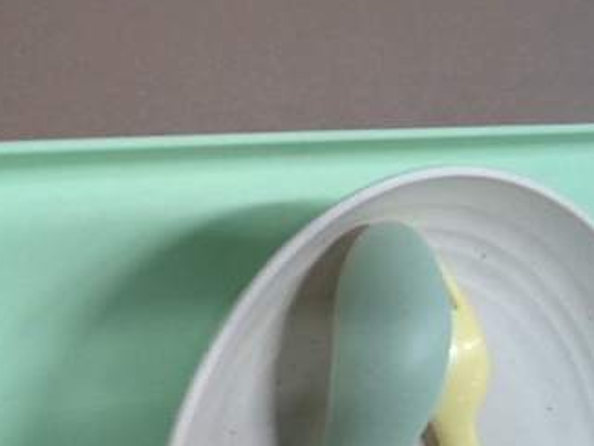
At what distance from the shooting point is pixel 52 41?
0.620 ft

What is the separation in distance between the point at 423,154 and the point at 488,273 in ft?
0.164

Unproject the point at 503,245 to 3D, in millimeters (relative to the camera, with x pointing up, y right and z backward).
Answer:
(-7, 56, -205)

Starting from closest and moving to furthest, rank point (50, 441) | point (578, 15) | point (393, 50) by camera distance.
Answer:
1. point (50, 441)
2. point (393, 50)
3. point (578, 15)

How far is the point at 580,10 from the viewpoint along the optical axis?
0.291 m

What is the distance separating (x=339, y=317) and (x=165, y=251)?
0.052 m

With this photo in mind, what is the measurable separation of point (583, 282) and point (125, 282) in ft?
0.428

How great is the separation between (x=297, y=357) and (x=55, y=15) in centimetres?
11.1

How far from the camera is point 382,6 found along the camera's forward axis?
24.5cm

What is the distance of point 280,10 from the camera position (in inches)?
8.86

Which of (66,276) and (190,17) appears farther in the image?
(190,17)

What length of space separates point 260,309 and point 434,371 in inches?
1.81

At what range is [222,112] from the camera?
212mm

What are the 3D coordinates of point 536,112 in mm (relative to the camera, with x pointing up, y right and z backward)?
(39, 85, -276)

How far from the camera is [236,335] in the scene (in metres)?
0.156

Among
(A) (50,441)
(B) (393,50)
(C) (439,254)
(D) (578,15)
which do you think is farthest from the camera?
(D) (578,15)

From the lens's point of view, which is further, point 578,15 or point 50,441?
point 578,15

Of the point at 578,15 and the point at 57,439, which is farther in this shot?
the point at 578,15

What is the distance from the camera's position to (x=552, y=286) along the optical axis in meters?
0.214

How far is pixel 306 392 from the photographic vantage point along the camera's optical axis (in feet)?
0.608

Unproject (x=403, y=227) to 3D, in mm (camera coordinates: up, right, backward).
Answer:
(-2, 27, -189)

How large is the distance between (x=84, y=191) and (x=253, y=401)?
0.232ft

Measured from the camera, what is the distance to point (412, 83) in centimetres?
24.8
